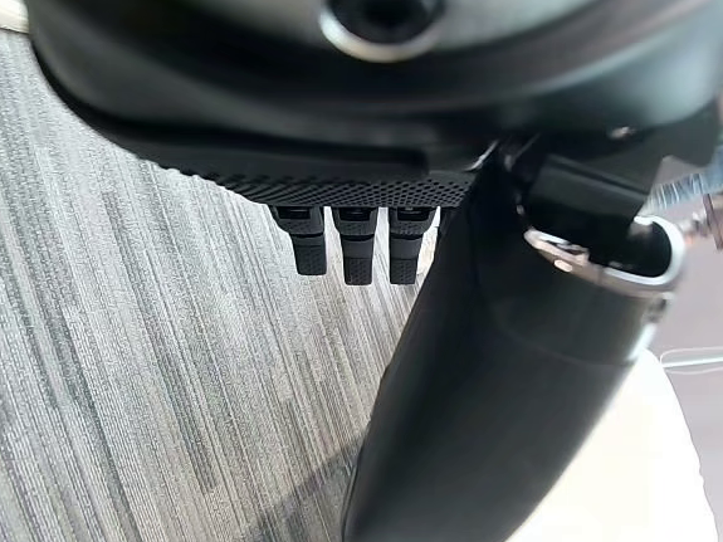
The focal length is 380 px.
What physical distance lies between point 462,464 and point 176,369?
2.077 feet

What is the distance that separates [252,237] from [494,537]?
29.08 inches

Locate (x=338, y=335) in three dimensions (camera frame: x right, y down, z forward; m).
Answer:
(-0.051, 0.148, 0.876)

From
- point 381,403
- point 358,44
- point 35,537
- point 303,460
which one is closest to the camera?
point 358,44

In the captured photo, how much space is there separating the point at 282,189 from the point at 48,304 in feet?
1.870

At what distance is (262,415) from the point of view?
2.277ft

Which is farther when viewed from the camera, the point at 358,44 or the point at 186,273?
the point at 186,273

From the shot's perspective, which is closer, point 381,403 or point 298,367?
point 381,403

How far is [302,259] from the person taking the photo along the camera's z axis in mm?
178

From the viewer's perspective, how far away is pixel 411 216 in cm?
13.8

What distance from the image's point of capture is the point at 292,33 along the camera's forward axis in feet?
0.149

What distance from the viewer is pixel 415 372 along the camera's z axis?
6.2cm

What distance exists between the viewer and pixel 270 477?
0.681 metres

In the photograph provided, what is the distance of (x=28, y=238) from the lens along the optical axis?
50.5 cm

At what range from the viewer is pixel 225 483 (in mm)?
620

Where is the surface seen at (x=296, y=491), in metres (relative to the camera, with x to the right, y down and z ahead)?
(-0.121, 0.411, 0.711)

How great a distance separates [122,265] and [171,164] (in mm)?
607

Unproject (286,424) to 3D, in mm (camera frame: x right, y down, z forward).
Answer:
(-143, 292, 727)

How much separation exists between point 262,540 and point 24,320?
0.491m

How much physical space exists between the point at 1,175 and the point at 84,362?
25.7 cm

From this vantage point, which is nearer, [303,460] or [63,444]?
[63,444]

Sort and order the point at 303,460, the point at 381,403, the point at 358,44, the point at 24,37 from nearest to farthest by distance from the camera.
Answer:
the point at 358,44
the point at 381,403
the point at 24,37
the point at 303,460

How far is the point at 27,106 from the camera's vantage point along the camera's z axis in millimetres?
533
